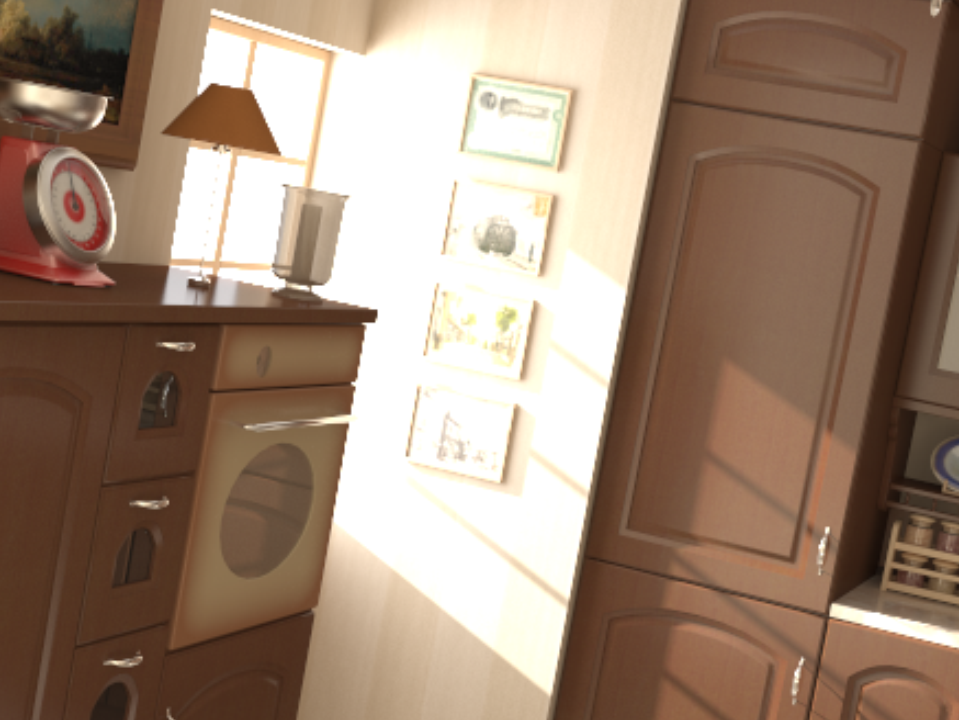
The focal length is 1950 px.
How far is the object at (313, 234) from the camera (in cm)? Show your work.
Opposite edges: (316, 188), (298, 298)
Physical span ≈ 22.4 cm
Span in the image = √((316 − 298)² + (298 − 188)²) = 111 px
Distance from the camera = focal length × physical span / span in the image = 1950 × 22.4 / 111 = 393.5 cm
